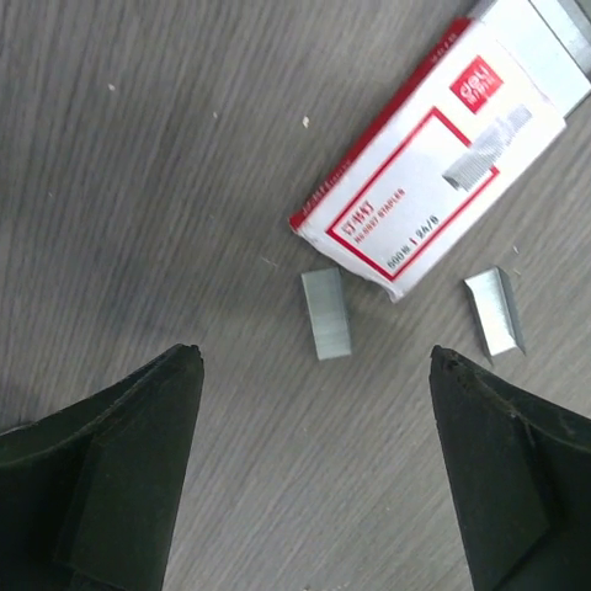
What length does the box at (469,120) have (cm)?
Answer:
About 6.7 cm.
